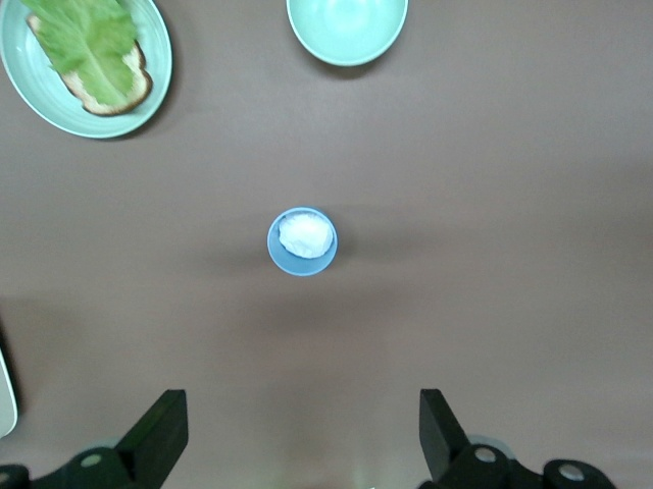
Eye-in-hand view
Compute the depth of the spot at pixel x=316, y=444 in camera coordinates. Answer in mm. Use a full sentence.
The distance from the camera to the spot at pixel x=316, y=444 is 641 millimetres.

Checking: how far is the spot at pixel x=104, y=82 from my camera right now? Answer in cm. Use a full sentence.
Measured from the camera, the spot at pixel x=104, y=82 is 47.2 centimetres away.

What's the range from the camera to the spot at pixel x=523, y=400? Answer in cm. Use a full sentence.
The spot at pixel x=523, y=400 is at a depth of 62.6 centimetres.

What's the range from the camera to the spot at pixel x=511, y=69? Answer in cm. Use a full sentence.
In this image, the depth of the spot at pixel x=511, y=69 is roughly 50.6 centimetres.

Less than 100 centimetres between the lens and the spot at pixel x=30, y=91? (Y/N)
Y

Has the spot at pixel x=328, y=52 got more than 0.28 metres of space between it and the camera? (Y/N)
Y

